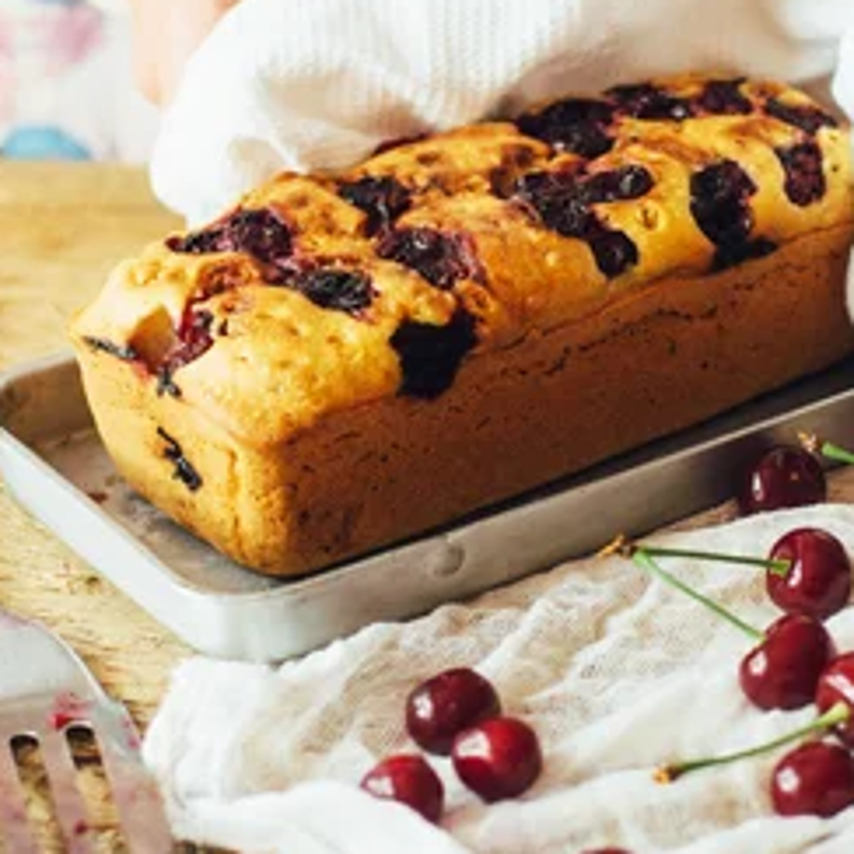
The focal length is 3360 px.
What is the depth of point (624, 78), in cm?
98.4
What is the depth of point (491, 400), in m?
0.888
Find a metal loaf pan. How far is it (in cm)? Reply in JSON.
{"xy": [474, 544], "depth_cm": 85.0}
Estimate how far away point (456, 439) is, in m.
0.885
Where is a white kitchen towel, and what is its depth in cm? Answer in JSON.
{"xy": [659, 12], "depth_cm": 96.9}
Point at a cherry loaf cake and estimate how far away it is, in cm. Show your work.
Location: (474, 316)
Edges: (103, 435), (852, 190)
Apparent size = √((852 − 103)² + (435 − 190)²) = 788 px
Actual size ≈ 21.0 cm
Distance = focal length × actual size ÷ apparent size = 3360 × 21.0 ÷ 788 = 89.5 cm
